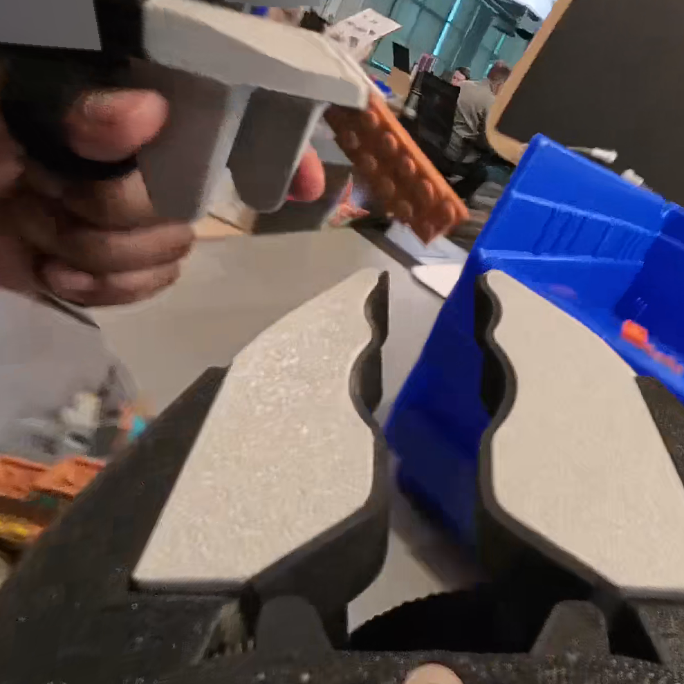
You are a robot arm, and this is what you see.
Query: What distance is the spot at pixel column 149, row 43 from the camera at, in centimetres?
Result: about 14.4 centimetres
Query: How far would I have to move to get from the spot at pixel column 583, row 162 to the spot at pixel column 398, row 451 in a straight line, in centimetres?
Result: about 16.1 centimetres
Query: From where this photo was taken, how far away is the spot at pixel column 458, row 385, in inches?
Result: about 9.1 inches
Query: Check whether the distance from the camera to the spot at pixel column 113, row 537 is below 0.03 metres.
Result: no
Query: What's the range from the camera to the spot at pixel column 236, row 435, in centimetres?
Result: about 8.6 centimetres
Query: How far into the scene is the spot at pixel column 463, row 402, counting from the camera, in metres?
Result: about 0.235 metres
